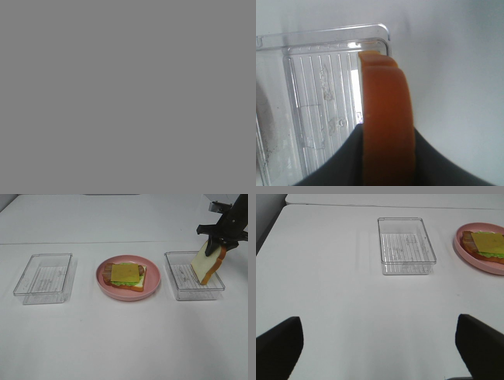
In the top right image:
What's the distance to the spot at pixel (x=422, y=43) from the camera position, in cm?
Around 20.9 cm.
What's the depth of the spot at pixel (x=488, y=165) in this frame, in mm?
Around 217 mm.
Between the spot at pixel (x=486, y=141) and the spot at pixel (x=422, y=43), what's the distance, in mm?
Around 105 mm.
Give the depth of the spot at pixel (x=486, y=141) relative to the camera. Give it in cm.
Around 21.4 cm.
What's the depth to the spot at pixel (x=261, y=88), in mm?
Around 240 mm.
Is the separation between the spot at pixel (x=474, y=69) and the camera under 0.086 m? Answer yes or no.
No.
